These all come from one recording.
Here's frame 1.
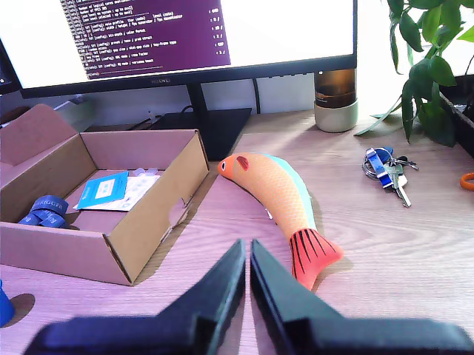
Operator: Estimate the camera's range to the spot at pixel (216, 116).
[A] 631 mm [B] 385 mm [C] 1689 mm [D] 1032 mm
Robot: [A]
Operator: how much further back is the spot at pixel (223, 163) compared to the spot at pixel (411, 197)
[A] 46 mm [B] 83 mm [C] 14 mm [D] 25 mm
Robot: [B]
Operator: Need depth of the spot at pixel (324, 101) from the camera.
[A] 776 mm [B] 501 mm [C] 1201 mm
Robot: [B]
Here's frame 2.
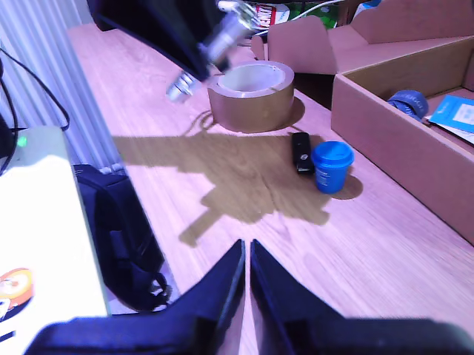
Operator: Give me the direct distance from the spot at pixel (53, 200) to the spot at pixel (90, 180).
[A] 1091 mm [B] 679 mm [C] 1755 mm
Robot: [B]
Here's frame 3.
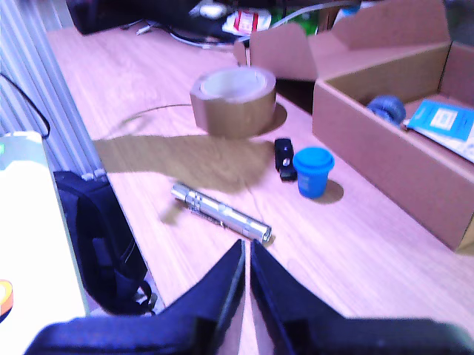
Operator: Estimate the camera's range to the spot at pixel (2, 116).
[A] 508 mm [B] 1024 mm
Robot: [B]
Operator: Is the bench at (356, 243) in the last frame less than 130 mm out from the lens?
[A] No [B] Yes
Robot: [A]
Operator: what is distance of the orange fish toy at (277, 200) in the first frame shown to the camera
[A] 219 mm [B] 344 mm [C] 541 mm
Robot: [B]
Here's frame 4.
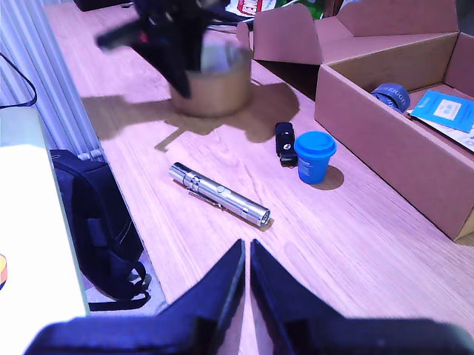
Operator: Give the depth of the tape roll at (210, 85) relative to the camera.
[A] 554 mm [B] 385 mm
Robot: [B]
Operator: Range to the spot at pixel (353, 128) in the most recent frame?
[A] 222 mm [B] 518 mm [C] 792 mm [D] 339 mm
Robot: [D]
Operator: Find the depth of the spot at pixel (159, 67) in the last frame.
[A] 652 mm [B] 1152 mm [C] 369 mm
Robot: [C]
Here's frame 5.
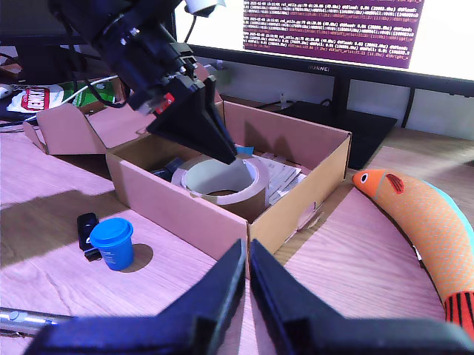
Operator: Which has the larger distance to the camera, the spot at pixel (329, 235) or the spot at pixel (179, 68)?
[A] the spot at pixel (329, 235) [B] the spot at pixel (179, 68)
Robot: [A]
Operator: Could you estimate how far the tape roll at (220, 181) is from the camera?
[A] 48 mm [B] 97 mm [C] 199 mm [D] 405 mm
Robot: [D]
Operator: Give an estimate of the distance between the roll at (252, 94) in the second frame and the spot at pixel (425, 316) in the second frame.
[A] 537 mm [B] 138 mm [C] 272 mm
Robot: [C]
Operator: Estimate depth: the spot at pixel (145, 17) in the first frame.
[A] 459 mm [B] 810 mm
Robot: [A]
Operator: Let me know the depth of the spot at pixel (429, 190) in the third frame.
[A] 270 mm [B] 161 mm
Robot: [A]
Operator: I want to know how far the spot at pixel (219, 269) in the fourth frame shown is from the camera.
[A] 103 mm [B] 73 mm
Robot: [A]
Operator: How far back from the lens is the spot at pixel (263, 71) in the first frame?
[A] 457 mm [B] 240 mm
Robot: [A]
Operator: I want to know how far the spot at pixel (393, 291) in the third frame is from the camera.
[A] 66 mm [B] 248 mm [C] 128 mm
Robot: [B]
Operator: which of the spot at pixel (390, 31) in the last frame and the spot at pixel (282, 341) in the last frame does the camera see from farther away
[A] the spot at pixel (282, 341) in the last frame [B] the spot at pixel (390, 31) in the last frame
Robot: [B]
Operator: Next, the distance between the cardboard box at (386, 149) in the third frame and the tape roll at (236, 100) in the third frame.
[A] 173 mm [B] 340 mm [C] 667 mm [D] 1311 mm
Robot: [A]
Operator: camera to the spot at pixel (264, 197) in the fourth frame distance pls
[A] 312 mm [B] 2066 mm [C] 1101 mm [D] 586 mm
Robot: [A]
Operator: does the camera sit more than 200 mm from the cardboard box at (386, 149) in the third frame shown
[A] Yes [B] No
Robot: [A]
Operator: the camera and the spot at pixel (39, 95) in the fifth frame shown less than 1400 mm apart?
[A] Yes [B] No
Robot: [A]
